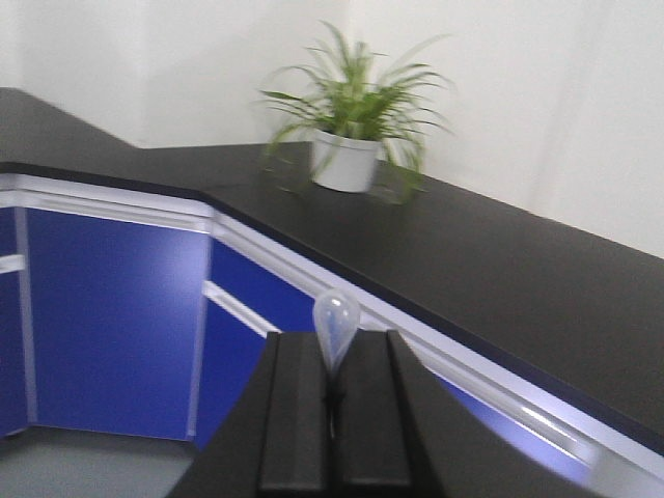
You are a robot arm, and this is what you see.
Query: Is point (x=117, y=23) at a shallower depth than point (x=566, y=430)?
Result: Nope
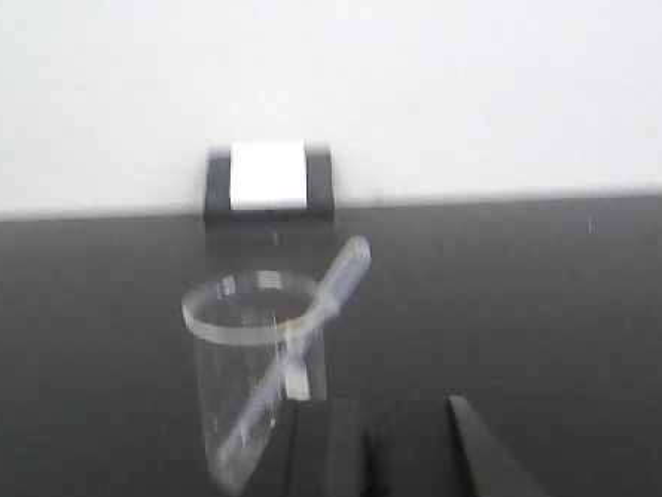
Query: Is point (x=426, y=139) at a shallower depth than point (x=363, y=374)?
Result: Nope
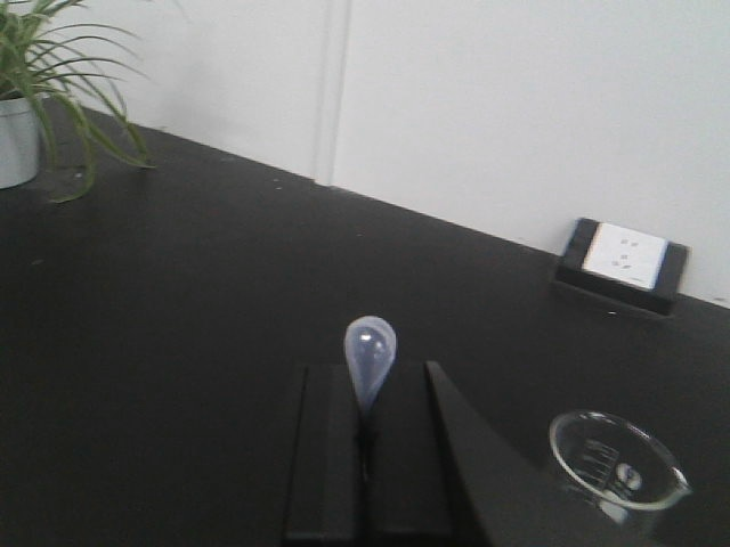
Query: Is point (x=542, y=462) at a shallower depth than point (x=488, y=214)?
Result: Yep
